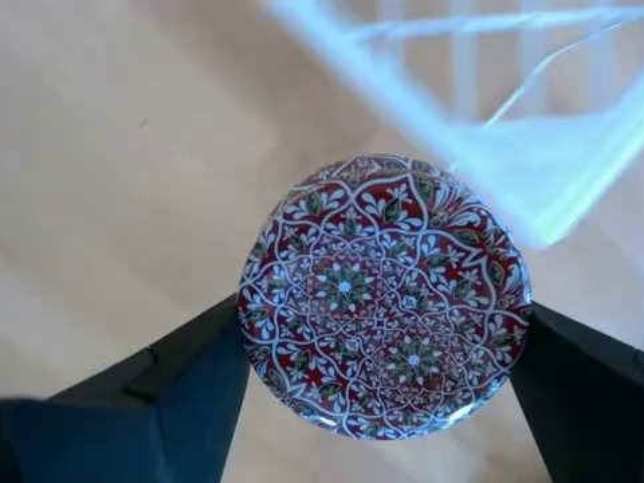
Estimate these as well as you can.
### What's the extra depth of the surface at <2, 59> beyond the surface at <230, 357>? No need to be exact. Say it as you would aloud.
Twenty centimetres.

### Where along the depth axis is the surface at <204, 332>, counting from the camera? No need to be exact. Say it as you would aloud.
Eight centimetres.

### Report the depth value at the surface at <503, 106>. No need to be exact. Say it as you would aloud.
Thirty centimetres.

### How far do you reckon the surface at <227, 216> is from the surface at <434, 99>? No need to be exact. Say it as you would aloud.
Sixteen centimetres.

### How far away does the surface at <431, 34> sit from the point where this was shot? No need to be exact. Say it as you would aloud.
Twenty-nine centimetres.

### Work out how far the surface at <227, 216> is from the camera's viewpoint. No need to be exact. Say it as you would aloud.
Thirty-one centimetres.

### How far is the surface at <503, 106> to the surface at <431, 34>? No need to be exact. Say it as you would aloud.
Seven centimetres.

